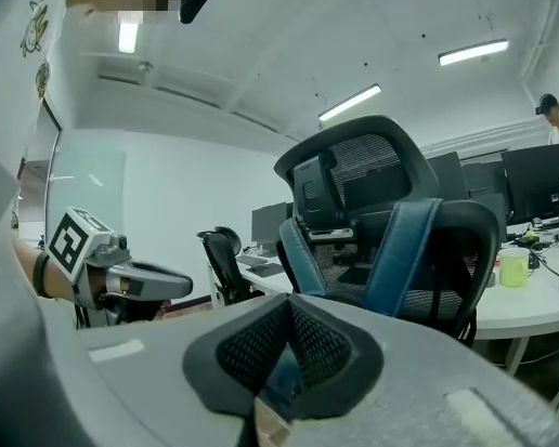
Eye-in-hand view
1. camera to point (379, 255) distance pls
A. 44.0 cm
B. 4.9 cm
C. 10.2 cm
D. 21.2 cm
D.
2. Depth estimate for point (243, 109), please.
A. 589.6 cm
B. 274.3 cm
B.
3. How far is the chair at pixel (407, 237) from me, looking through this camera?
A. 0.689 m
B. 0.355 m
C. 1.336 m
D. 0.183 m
D.
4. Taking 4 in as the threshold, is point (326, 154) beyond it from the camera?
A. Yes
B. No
A.
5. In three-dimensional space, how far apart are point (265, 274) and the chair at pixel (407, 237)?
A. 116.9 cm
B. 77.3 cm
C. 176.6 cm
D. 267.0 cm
B.
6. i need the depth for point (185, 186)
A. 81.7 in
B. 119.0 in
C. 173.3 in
A.
